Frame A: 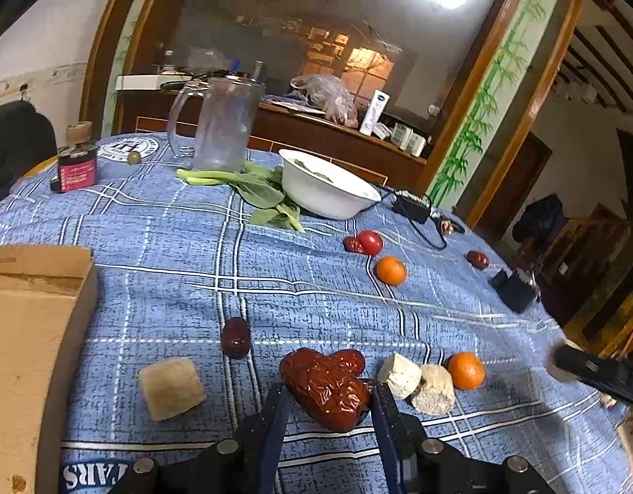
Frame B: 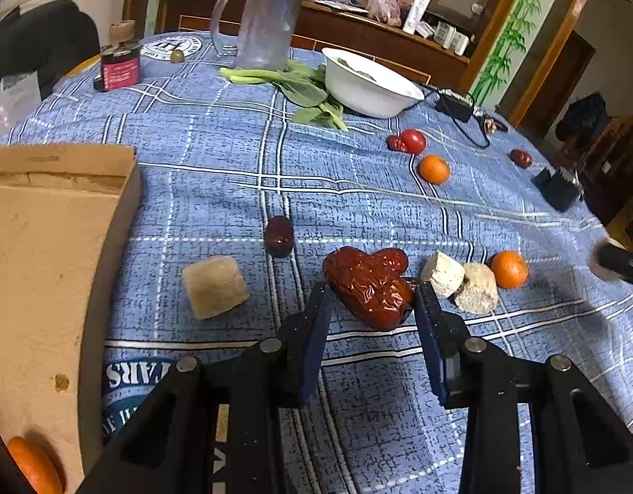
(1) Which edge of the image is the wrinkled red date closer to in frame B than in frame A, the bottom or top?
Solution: top
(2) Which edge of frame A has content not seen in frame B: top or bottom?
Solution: top
